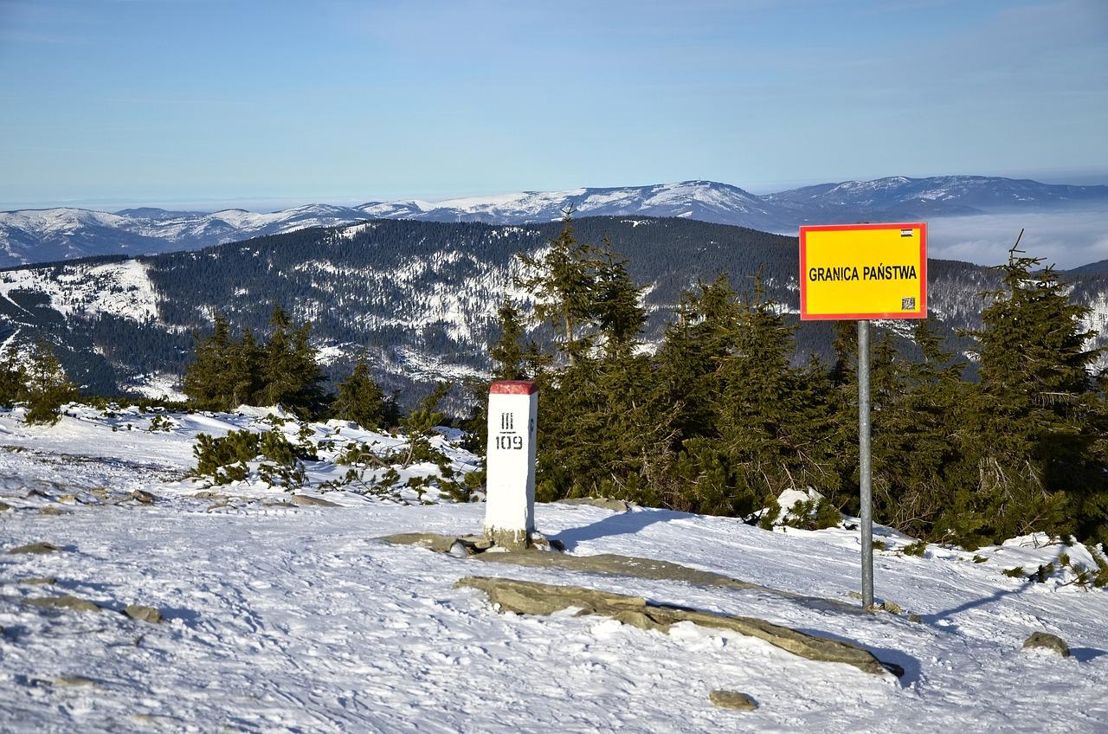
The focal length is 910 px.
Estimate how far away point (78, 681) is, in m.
4.59
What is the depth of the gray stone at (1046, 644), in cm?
756.2
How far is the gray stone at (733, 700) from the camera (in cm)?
543.4
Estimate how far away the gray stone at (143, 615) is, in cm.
579.7
